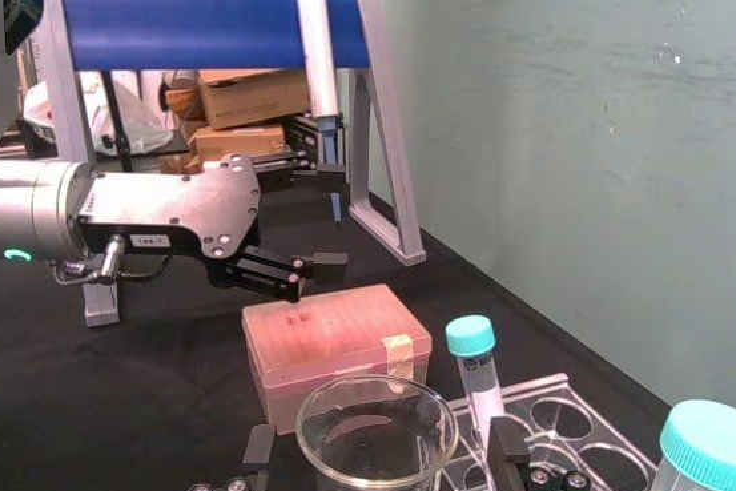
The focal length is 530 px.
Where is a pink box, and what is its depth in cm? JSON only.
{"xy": [328, 335], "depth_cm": 35.3}
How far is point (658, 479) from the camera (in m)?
0.199
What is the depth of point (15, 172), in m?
0.278
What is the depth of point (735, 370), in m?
0.694
